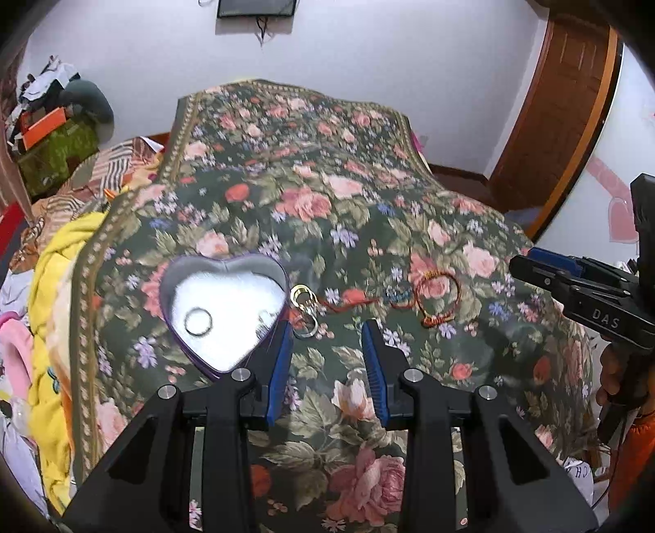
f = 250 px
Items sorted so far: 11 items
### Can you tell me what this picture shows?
A black gripper with blue-lined fingers is held over a floral-covered bed with a heart-shaped container, rings and a few bracelet-like items on it, with piles of cloth to the left and a brown door behind.

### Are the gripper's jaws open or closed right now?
Open

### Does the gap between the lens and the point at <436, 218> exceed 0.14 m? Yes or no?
yes

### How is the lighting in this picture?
Bright enough to see clearly

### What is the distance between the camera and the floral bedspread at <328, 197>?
0.287 m

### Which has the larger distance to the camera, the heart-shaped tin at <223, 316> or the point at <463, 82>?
the point at <463, 82>

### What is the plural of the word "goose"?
The plural of "goose" is "geese".

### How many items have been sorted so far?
So far, 11 items have been sorted.

